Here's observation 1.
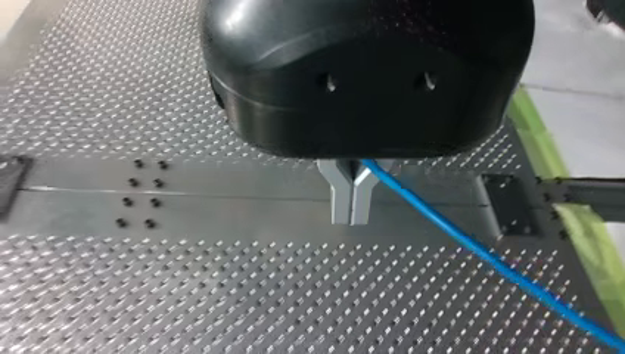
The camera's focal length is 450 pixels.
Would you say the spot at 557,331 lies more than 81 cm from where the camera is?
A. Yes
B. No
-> B
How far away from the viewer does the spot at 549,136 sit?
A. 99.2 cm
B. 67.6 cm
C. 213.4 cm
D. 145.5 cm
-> B
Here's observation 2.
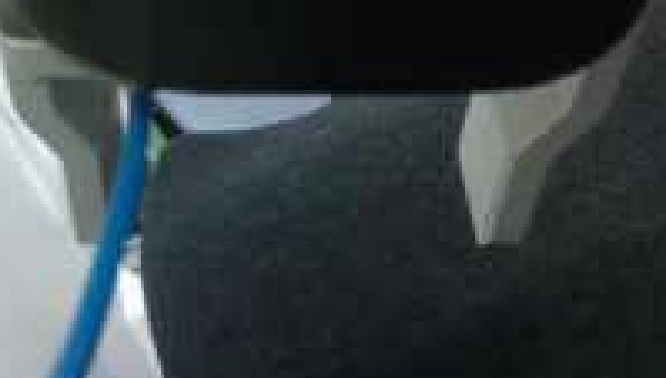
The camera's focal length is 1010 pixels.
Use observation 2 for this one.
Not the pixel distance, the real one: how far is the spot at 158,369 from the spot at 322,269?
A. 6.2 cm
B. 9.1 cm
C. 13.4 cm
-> C
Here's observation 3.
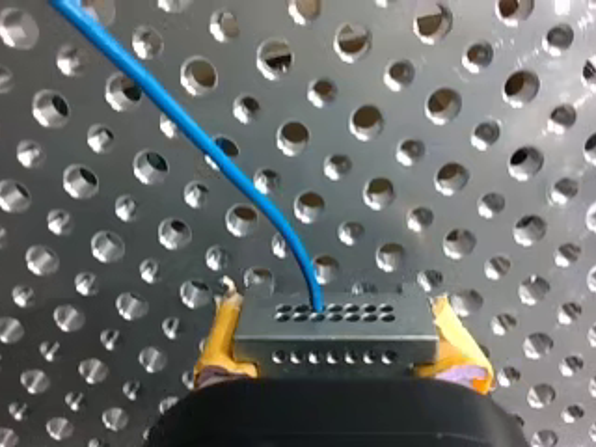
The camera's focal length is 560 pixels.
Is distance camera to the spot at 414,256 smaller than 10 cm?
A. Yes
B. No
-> B
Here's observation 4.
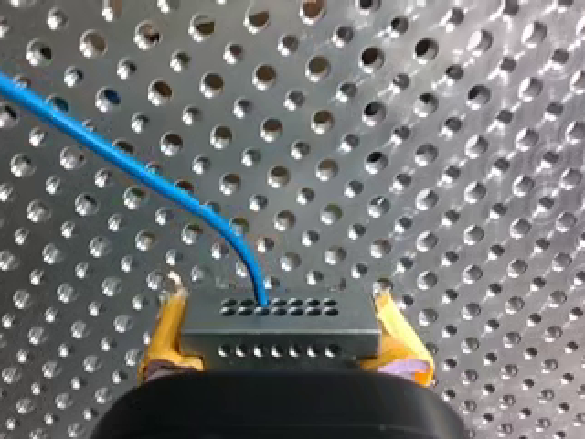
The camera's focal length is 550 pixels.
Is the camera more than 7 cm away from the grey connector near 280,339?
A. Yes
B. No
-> A
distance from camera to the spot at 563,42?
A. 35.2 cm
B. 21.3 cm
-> B
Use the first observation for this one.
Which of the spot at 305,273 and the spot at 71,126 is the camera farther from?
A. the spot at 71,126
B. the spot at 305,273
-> A
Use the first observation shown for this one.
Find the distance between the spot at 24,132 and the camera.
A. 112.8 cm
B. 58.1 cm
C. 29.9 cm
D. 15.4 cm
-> B
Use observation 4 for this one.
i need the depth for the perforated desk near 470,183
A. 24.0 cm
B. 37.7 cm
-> A
